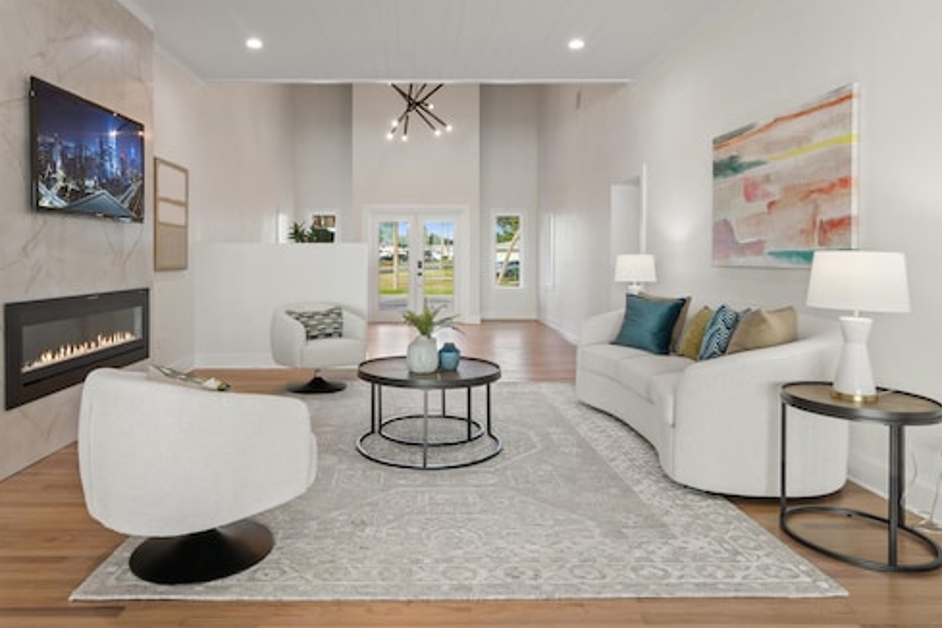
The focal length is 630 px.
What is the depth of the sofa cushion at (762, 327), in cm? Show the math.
Endpoints: (731, 336), (798, 324)
True size ≈ 36.1 cm
Size in the image = √((798 - 731)² + (336 - 324)²) = 68 px
Distance = focal length · true size / size in the image = 630 · 36.1 / 68 = 334.5 cm
